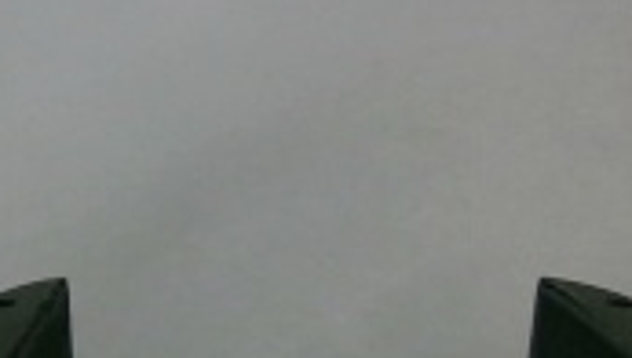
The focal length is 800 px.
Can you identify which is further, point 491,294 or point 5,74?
point 5,74

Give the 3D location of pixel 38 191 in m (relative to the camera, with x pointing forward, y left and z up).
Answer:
(0.166, 0.059, -0.003)

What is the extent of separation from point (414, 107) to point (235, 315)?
0.203 feet

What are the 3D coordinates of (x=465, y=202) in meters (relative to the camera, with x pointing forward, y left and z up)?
(0.164, -0.030, -0.005)

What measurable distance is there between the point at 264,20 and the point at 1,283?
87 mm

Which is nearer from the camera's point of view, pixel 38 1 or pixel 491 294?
pixel 491 294

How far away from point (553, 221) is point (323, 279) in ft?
0.155

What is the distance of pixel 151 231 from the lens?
160mm

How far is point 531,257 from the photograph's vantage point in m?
0.157

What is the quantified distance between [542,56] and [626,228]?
4.6 centimetres

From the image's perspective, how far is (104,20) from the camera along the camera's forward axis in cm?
19.4

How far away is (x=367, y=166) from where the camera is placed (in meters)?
0.169

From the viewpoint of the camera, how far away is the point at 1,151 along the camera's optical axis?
17.2 cm

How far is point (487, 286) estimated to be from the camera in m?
0.154

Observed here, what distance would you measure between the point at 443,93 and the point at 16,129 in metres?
0.095

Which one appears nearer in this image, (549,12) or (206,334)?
(206,334)

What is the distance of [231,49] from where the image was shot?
18.8cm

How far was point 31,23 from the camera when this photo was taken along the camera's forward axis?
0.193 meters

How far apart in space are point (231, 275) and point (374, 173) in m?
0.037

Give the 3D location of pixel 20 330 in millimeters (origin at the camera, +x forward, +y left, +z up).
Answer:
(80, 31, -16)

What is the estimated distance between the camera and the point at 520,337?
0.148m
